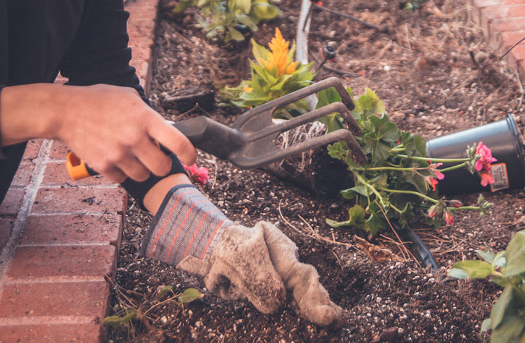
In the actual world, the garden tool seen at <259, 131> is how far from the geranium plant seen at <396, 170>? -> 19.5 centimetres or so.
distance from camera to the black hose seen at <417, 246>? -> Looks like 79.5 centimetres.
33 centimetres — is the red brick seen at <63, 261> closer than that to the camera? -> no
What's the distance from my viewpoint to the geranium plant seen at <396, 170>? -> It's roughly 78.3 centimetres from the lens.
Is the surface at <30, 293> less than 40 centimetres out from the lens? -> no
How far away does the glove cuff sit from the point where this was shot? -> About 68.3 centimetres from the camera.
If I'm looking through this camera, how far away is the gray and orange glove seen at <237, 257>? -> 66.0 centimetres or so.
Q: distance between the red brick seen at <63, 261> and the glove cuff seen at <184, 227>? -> That's roughly 13.9 centimetres.
